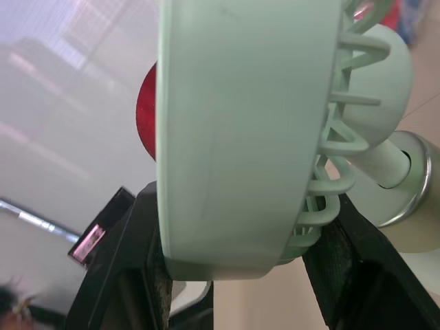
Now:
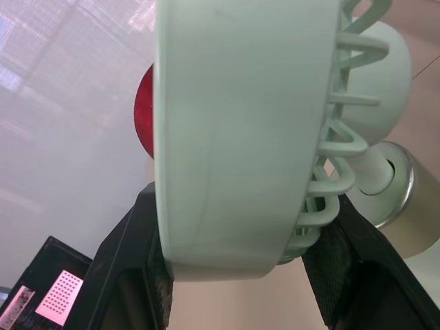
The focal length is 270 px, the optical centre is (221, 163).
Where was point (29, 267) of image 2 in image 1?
[102, 211]
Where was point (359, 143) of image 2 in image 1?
on the gripper
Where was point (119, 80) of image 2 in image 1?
hidden
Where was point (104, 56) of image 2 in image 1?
hidden
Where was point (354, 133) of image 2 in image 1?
on the gripper
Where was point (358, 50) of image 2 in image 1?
on the gripper
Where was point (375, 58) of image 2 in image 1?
on the gripper
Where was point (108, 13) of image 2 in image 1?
out of view
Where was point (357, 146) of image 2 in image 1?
on the gripper
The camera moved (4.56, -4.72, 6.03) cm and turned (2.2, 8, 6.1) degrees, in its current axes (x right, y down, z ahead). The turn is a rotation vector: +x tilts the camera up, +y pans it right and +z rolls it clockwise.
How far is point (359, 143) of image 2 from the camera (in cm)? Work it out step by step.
Same point in image 1: it moves with the camera, so can't triangulate
Estimated depth ≈ 6.2 cm
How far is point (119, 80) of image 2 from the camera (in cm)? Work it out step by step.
Same point in image 1: hidden, so can't triangulate
Estimated depth ≈ 70.0 cm
